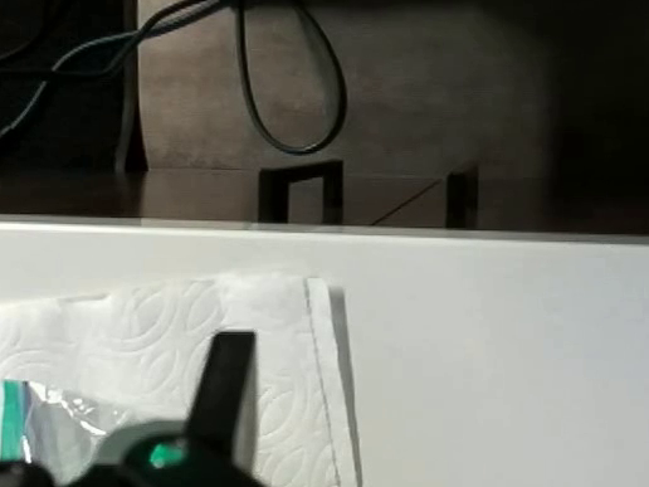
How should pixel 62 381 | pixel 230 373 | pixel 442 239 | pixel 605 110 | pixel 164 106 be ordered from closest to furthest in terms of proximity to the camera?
1. pixel 230 373
2. pixel 442 239
3. pixel 62 381
4. pixel 605 110
5. pixel 164 106

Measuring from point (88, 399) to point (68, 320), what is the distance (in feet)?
0.127

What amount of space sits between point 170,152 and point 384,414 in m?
1.020

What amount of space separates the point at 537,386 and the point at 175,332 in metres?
0.163

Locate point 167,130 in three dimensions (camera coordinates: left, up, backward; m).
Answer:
(0.232, 0.167, -1.372)

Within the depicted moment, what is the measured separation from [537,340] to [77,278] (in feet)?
0.694

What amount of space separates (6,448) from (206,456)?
354mm

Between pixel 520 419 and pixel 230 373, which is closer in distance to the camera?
pixel 230 373

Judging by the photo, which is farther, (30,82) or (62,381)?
(30,82)

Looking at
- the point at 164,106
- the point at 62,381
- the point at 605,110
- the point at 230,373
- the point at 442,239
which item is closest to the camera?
the point at 230,373

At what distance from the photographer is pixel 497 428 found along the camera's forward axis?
400 mm

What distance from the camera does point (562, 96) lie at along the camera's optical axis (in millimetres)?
1249

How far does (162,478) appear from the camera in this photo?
0.360 ft

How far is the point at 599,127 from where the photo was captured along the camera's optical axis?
1.246m

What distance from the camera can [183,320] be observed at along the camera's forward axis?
42.0 centimetres

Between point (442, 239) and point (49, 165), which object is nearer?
point (442, 239)

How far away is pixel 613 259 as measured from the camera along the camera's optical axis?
1.255 ft

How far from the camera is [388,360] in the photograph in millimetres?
406

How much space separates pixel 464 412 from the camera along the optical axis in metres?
0.402

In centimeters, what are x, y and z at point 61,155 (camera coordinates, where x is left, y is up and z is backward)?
(39.7, 13.2, -139.7)

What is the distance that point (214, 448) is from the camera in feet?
0.393

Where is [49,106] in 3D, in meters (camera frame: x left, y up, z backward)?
(0.412, 0.205, -1.393)

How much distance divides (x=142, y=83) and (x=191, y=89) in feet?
0.256
